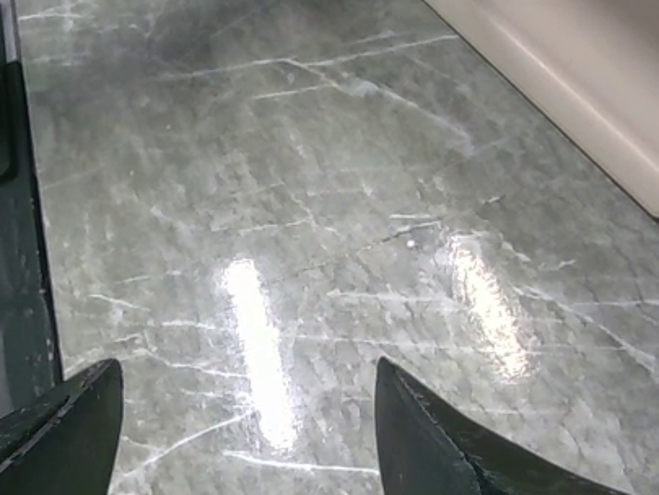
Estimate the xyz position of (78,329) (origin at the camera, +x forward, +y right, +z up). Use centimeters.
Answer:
(43.9, -17.9, -5.8)

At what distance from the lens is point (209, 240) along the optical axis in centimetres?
44.1

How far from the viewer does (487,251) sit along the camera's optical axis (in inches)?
15.52

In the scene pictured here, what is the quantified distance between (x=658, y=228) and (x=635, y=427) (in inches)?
4.42

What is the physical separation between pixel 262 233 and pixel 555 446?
220 mm

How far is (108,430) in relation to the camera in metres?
0.130

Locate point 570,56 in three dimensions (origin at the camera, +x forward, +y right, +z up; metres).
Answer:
(0.401, 0.141, 0.112)

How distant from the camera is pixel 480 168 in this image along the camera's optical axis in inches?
16.35

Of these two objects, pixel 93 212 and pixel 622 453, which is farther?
pixel 93 212

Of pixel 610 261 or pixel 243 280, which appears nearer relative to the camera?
pixel 610 261

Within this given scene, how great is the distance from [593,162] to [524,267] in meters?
0.076

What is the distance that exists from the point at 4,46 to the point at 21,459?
0.571 metres

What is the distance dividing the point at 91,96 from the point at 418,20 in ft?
0.857

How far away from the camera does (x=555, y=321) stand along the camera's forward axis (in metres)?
0.371

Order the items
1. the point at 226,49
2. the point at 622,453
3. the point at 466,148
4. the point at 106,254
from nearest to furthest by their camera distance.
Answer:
the point at 622,453 < the point at 466,148 < the point at 106,254 < the point at 226,49

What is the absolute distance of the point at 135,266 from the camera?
0.447m

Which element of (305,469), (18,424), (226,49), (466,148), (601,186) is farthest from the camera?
(226,49)

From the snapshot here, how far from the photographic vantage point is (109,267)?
0.451m

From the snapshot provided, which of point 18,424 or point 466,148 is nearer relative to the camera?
point 18,424

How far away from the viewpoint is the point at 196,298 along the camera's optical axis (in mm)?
426

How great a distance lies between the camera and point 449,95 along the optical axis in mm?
439

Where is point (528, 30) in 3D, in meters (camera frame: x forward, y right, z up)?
(0.413, 0.120, 0.132)

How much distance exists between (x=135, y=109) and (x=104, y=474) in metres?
0.416
